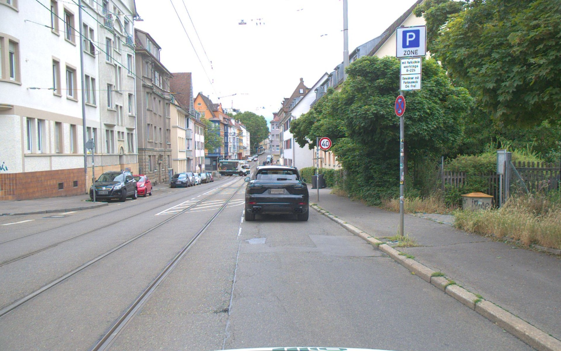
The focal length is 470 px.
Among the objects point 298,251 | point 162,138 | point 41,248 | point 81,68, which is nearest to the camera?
point 298,251

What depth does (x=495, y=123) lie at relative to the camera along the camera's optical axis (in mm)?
7771

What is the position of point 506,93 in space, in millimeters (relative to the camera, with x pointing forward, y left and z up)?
(6651, -3124, 1059)

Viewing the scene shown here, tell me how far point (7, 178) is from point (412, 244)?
20.0 metres

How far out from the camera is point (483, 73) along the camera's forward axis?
7.08 metres

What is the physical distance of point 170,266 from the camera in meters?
7.74

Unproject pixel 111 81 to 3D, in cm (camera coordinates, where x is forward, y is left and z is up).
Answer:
(3582, 1319, 661)

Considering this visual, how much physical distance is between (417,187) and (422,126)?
272cm

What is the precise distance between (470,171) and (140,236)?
34.2ft

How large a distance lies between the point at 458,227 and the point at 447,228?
26cm

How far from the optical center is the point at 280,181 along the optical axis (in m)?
13.6

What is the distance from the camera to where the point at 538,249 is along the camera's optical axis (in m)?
8.05

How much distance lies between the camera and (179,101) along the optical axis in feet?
255

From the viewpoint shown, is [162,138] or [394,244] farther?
[162,138]

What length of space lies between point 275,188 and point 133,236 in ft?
13.5

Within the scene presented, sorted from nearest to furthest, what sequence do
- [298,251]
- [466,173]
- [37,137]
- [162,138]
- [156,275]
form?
1. [156,275]
2. [298,251]
3. [466,173]
4. [37,137]
5. [162,138]

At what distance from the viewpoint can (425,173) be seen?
17.6 m

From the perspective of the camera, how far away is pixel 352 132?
60.0 feet

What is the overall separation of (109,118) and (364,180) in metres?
23.1

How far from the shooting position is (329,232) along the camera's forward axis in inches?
477

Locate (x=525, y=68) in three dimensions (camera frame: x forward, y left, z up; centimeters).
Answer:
(635, -324, 133)

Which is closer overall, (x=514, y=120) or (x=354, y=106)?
(x=514, y=120)

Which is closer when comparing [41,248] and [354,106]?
[41,248]
